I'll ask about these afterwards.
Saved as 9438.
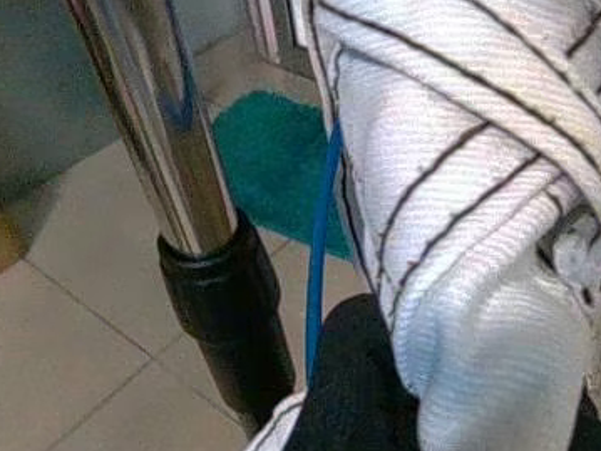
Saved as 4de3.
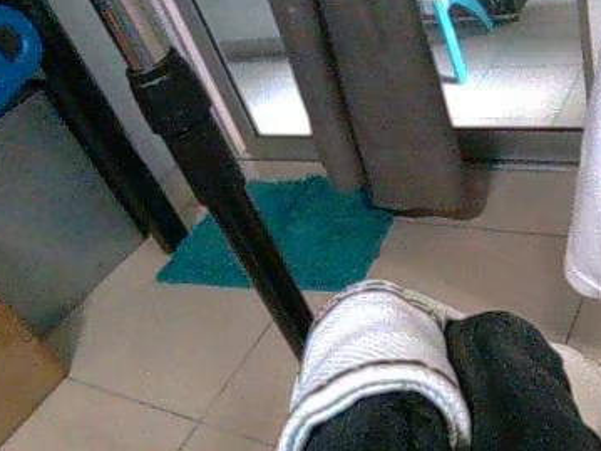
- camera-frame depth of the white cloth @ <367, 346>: 2.9 in
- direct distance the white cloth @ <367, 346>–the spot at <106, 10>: 10.4 in
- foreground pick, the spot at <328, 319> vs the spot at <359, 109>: the spot at <328, 319>
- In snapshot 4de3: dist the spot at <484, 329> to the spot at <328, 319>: 0.8 in
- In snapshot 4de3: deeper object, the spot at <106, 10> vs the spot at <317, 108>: the spot at <317, 108>
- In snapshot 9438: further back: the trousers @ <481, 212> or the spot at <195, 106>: the spot at <195, 106>
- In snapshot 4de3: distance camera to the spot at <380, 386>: 2.7 in
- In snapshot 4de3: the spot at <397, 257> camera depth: 48.7 in
